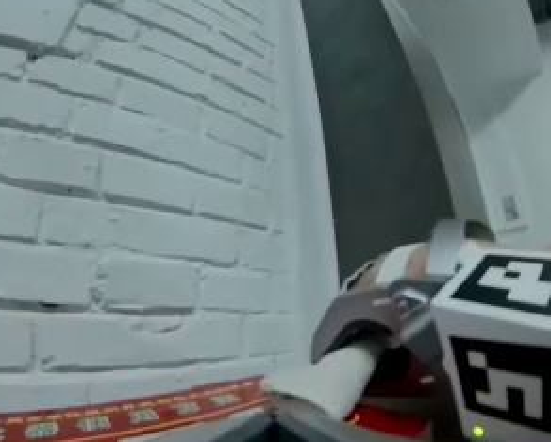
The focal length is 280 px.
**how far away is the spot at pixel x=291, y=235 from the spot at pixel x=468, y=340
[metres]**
approx 0.376 metres

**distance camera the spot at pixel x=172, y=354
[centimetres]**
Somewhere near 29.2 centimetres.

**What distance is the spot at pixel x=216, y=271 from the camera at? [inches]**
I'd estimate 14.4 inches.

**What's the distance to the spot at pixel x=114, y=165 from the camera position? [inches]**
The spot at pixel x=114, y=165 sits about 12.5 inches away.

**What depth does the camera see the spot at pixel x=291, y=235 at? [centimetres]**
Somewhere near 47.9 centimetres.

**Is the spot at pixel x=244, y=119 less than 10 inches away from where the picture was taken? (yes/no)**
No

